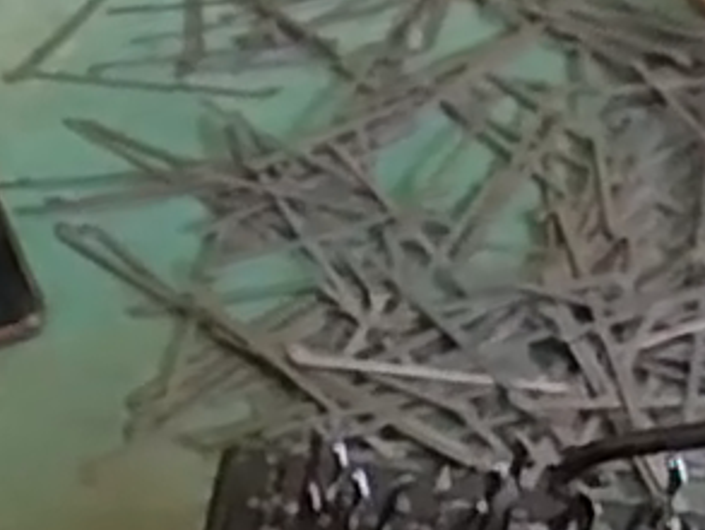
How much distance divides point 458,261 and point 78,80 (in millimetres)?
184

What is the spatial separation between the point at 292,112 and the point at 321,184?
4.4 cm

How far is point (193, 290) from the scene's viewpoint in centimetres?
57.9

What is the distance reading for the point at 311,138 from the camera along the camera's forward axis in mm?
633

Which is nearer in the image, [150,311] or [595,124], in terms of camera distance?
[150,311]

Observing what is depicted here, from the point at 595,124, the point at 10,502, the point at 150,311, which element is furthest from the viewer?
the point at 595,124

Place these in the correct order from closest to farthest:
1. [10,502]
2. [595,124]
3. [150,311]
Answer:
[10,502] < [150,311] < [595,124]

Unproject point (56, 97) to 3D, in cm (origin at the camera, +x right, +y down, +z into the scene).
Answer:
(-12.7, -7.2, 64.0)

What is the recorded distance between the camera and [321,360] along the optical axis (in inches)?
22.03

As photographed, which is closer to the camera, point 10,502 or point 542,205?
point 10,502

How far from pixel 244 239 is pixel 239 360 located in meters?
0.06

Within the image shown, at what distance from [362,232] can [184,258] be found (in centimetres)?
7.2

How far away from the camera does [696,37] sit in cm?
69.4

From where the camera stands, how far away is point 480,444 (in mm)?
546

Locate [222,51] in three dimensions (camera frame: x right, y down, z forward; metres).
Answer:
(-0.058, -0.095, 0.664)

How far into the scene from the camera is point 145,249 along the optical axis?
1.946 feet

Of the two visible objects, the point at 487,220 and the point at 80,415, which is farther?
the point at 487,220

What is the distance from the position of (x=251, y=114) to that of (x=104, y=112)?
63 mm

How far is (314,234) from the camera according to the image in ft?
1.98

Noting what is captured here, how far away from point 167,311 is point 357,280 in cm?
7.5

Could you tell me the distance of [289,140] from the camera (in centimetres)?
63.0

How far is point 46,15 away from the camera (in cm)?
66.9

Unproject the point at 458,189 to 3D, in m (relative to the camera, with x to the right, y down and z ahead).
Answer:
(0.044, -0.032, 0.629)
